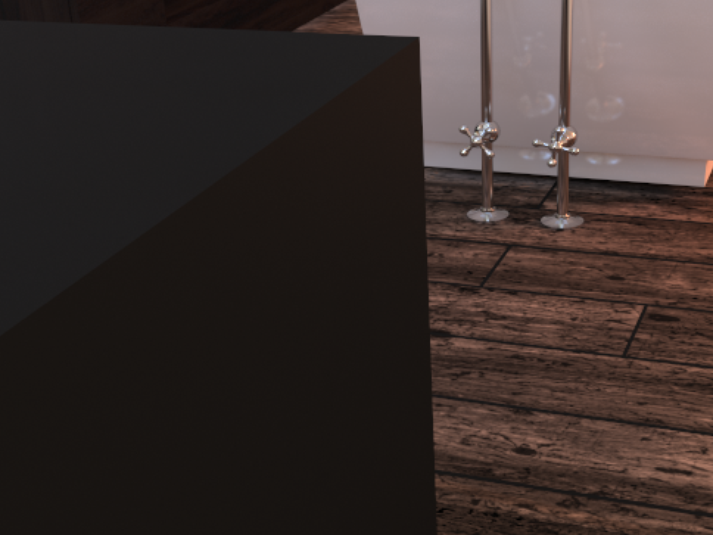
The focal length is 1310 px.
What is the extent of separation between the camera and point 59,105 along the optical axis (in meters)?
0.74

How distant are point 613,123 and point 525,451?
3.47 ft

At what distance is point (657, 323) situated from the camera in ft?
7.27

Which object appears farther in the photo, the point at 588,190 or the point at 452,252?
the point at 588,190

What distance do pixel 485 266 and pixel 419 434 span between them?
5.03ft

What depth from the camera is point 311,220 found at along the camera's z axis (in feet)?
2.37

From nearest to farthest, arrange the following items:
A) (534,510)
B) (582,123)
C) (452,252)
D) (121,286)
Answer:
(121,286)
(534,510)
(452,252)
(582,123)

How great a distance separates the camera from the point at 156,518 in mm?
593

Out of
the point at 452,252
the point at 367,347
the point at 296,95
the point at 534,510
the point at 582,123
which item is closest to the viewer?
the point at 296,95

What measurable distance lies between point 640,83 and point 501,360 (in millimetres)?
788

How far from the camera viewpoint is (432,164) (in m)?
2.95

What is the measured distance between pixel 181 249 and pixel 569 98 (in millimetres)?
2044

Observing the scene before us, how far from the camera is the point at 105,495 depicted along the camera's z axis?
0.55 metres

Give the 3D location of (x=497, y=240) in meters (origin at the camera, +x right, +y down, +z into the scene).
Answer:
(0.28, -0.05, 2.59)

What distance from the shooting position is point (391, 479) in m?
0.91

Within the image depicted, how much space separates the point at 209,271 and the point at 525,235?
2046 mm

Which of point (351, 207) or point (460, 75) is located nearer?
point (351, 207)

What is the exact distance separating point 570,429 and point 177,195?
1397 mm

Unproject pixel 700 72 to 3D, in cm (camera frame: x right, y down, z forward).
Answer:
(67, -38, 255)

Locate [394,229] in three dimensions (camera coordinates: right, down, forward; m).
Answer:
(0.02, -0.02, 0.85)

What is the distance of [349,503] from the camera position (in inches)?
33.0

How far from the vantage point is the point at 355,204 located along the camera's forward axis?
782mm

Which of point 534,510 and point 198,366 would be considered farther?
point 534,510
